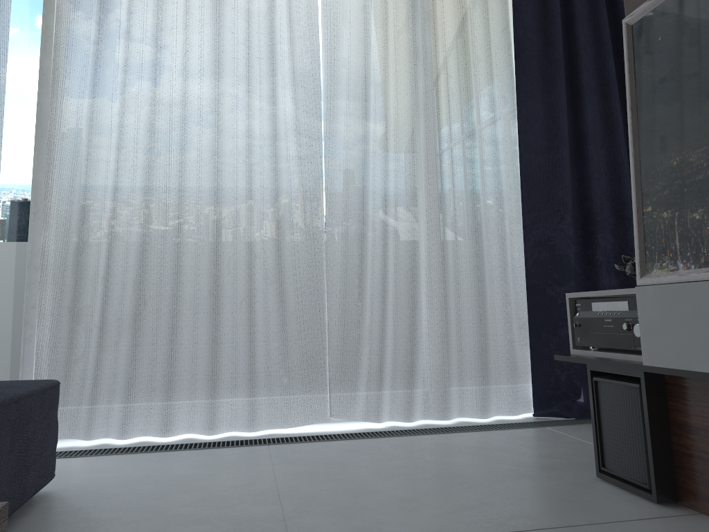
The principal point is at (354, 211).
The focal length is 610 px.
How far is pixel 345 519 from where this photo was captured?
1.38m

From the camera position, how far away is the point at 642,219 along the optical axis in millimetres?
1505

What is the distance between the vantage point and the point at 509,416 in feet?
8.74

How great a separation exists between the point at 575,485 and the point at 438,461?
1.44 feet

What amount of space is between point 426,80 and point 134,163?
134cm

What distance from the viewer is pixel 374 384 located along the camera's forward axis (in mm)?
2521

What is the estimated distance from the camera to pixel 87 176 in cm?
240

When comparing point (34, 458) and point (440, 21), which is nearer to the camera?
point (34, 458)

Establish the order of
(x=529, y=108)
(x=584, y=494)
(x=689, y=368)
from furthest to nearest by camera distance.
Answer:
(x=529, y=108) > (x=584, y=494) > (x=689, y=368)

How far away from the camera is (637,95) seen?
1.55 meters

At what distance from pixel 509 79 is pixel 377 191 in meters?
0.84

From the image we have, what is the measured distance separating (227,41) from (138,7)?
40 centimetres

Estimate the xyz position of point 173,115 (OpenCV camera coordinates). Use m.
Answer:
(-0.76, -0.41, 2.58)

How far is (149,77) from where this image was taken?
2.55 metres

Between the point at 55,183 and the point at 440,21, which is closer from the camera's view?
the point at 55,183

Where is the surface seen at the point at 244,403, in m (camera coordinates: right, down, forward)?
(-0.44, 0.76, 2.42)

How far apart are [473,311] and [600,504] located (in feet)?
4.04

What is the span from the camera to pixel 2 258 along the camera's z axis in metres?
2.49

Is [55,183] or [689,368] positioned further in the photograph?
[55,183]

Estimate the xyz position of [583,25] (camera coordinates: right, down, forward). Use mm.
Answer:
(1111, -903, 2968)

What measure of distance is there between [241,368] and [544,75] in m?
1.92

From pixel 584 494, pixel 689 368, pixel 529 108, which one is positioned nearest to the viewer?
pixel 689 368

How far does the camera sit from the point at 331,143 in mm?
2656
